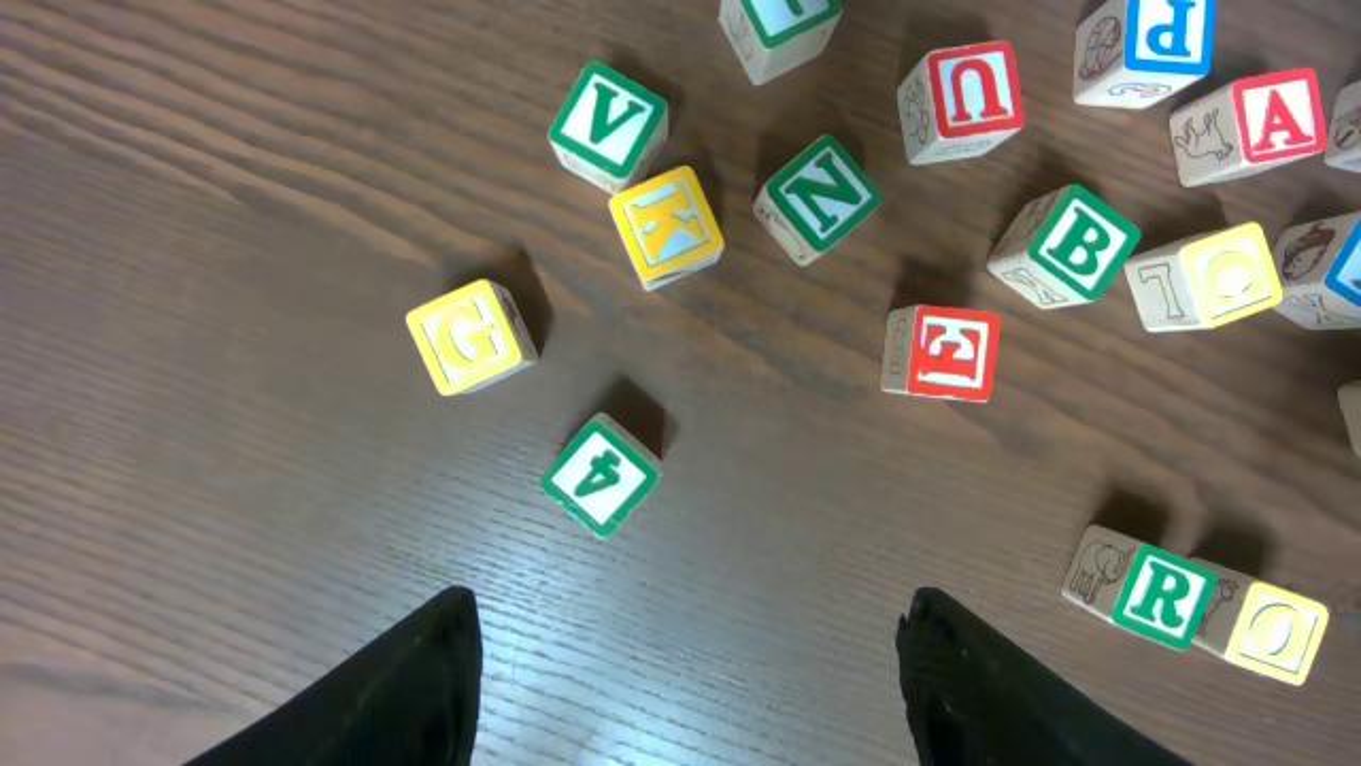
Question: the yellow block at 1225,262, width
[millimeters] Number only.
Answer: 29

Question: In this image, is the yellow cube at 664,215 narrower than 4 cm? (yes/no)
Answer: yes

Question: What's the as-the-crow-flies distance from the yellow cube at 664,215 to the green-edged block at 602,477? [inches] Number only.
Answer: 3.5

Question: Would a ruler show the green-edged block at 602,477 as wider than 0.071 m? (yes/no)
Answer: no

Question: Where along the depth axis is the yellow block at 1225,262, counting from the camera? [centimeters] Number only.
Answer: 23.2

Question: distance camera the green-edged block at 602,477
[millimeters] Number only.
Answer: 228

